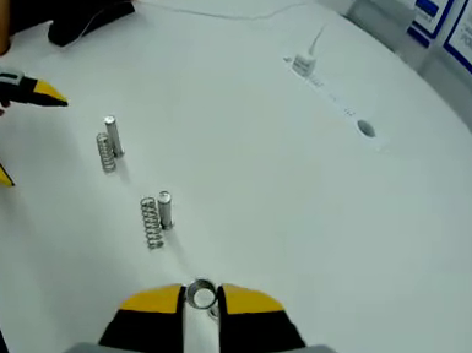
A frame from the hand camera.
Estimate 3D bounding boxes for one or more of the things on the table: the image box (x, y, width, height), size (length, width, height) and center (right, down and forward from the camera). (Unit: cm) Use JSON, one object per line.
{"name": "silver metal cylinder", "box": [158, 191, 16, 38], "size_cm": [1.1, 0.9, 5.8], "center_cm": [-6.4, 3.5, 23.1]}

